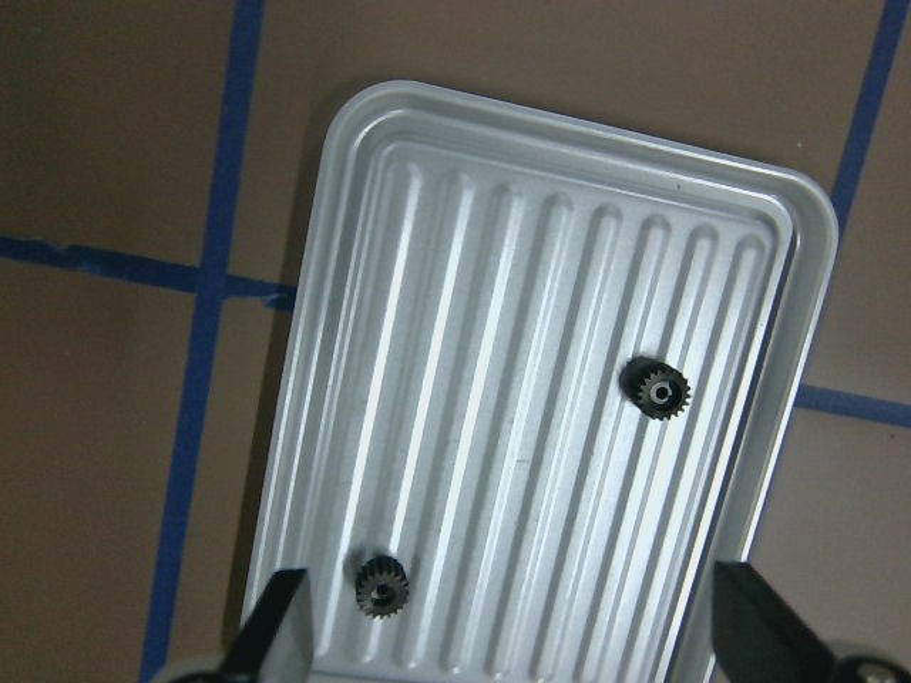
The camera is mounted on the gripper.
> From the camera's view, which side of the small black toothed bearing gear located at (x=656, y=387) should I push, right or left, to slide it away from the small dark bearing gear located at (x=380, y=584)?
left
> Horizontally speaking, is the small black toothed bearing gear located at (x=656, y=387) between the small dark bearing gear located at (x=380, y=584) and the left edge of the image?
no
